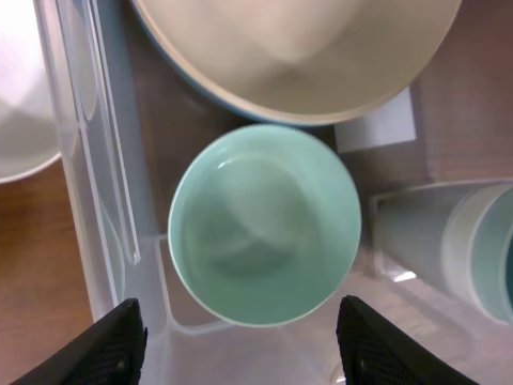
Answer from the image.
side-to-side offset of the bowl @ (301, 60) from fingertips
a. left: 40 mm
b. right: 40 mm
b
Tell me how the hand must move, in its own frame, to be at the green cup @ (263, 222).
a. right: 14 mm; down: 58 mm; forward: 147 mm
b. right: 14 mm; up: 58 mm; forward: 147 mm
a
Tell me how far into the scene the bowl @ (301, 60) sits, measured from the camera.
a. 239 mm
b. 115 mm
a
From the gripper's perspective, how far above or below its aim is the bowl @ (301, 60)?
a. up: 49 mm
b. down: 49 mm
a
